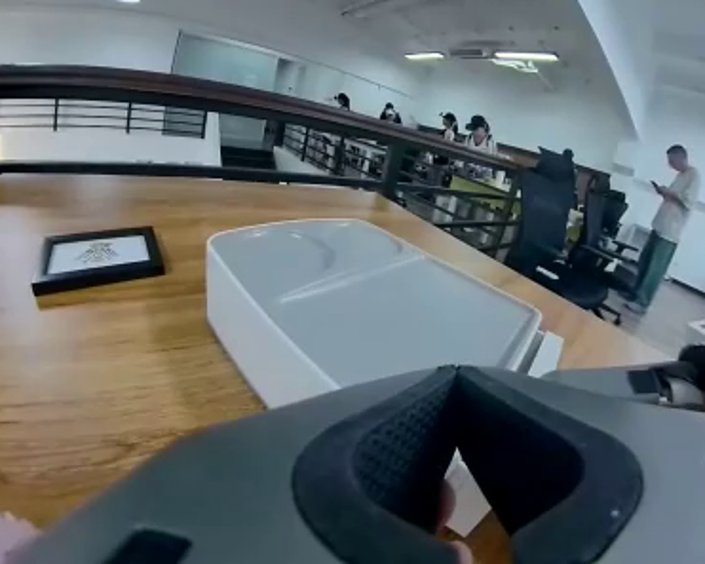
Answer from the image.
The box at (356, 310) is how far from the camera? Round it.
0.2m.
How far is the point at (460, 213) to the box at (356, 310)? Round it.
2.9m.
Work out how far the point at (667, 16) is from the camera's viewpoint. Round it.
1.2m.
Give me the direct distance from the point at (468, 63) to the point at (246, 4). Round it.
4.9m.
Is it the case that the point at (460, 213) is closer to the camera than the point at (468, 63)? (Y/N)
Y.
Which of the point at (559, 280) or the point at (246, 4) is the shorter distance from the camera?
The point at (559, 280).
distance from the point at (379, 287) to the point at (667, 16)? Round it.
5.2m.
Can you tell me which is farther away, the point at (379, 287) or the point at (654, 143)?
The point at (654, 143).
